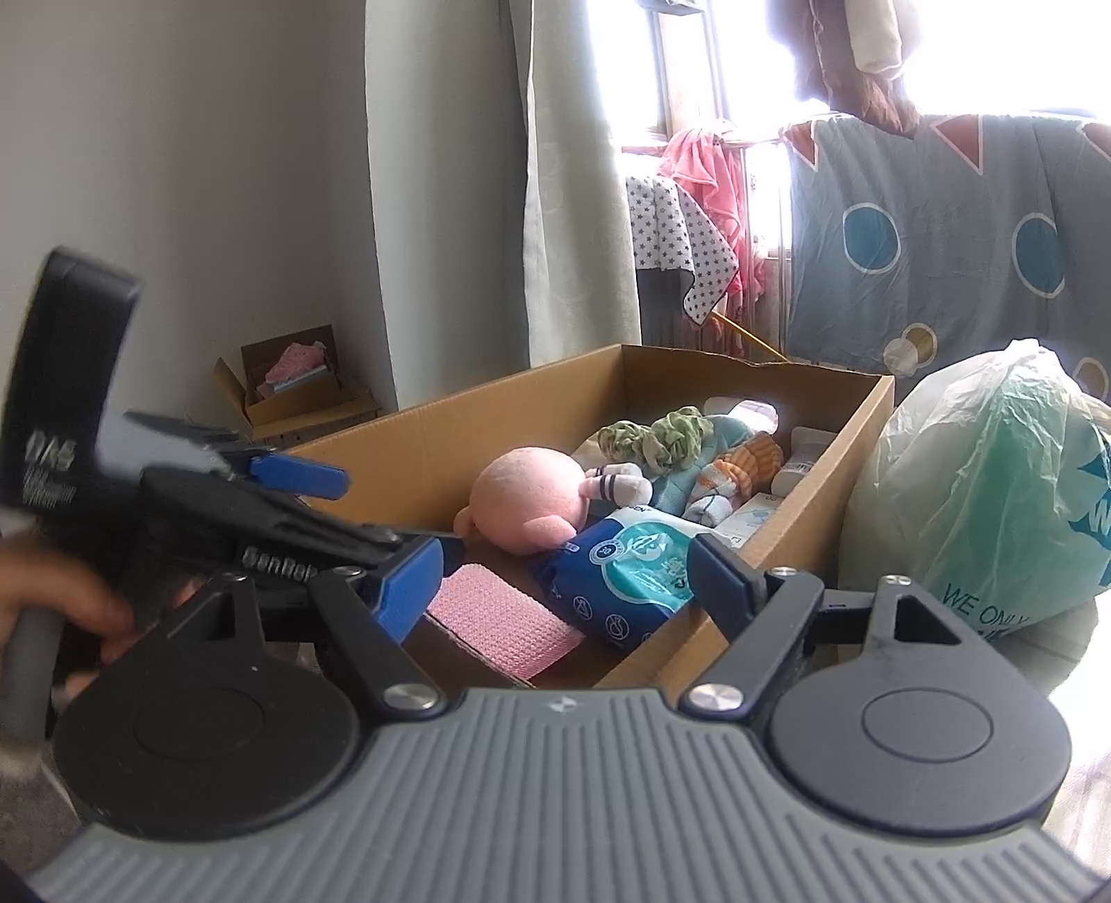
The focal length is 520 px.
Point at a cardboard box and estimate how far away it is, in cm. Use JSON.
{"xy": [414, 462], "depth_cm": 38.9}
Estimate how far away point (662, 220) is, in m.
1.248
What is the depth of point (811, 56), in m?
0.852
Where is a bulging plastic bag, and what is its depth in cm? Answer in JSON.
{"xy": [981, 493], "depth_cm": 19.2}
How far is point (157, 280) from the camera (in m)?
1.095
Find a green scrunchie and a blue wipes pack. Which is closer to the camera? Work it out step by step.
Green scrunchie: at (665, 446), depth ≈ 42.0 cm
Blue wipes pack: at (615, 581), depth ≈ 29.5 cm
Compare the depths: 29.5 < 42.0
Closer to the camera: blue wipes pack
